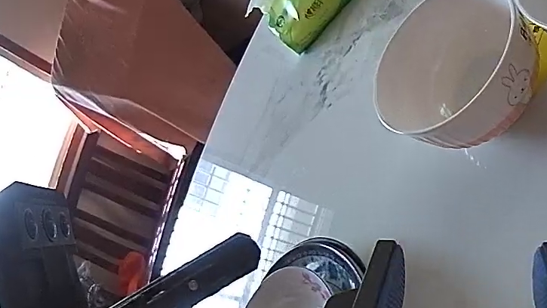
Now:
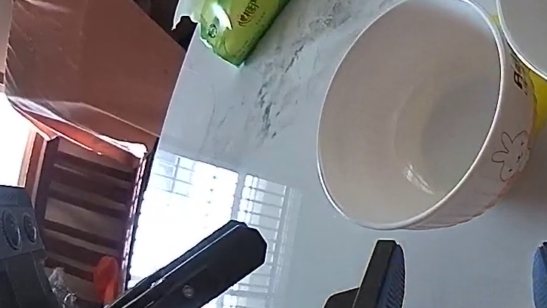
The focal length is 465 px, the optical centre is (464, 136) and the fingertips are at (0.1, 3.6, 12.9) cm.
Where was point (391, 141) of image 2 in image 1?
[431, 87]
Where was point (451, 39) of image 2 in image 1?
[480, 14]
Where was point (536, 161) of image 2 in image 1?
[537, 107]
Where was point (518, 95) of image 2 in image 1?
[524, 44]
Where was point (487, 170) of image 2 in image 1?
[497, 91]
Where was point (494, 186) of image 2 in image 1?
[502, 108]
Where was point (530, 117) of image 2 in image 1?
[532, 62]
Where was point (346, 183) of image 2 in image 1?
[394, 114]
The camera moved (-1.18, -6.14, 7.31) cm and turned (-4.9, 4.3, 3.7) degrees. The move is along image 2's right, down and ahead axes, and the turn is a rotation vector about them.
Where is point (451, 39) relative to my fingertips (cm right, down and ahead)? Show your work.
In image 1: (480, 14)
Lens distortion: small
With the camera's turn undone = (480, 14) rotated by (4.9, -4.3, -3.7) degrees = (436, -29)
Shift in y = -29 - 39 = -68 px
Pixels from centre = -29 - 136 = -165 px
Depth = (focal length * move down - pixels from centre * move ahead) / shift = (465 * (-6.14) - (-165) * 7.31) / (-68) = (-2855.1 - (-1206.15)) / (-68) = -1648.95 / (-68) = 24.2 cm
Right of the camera = (x - centre x) * depth / focal length = (451 - 464) * 24.2 / 465 = -0.7 cm
Down from the camera = (y - centre y) * depth / focal length = (39 - 136) * 24.2 / 465 = -5.0 cm
From the fingertips = (right, down, depth) - fingertips = (-0.7, -5.0, 24.2) - (0.1, 3.6, 12.9) = (-0.8, -8.6, 11.3) cm
If I closed now, would that point be between the fingertips? no
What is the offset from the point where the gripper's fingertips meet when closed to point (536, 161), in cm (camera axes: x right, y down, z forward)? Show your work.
In image 1: (537, 107)
Lens distortion: small
With the camera's turn undone = (537, 107) rotated by (4.9, -4.3, -3.7) degrees = (499, 64)
Shift in y = 64 - 161 = -97 px
Pixels from centre = 64 - 136 = -72 px
Depth = (focal length * move down - pixels from centre * move ahead) / shift = (465 * (-6.14) - (-72) * 7.31) / (-97) = (-2855.1 - (-526.32)) / (-97) = -2328.78 / (-97) = 24.0 cm
Right of the camera = (x - centre x) * depth / focal length = (536 - 464) * 24.0 / 465 = 3.7 cm
Down from the camera = (y - centre y) * depth / focal length = (161 - 136) * 24.0 / 465 = 1.3 cm
From the fingertips = (right, down, depth) - fingertips = (3.7, 1.3, 24.0) - (0.1, 3.6, 12.9) = (3.6, -2.3, 11.1) cm
If I closed now, would that point be between the fingertips? no
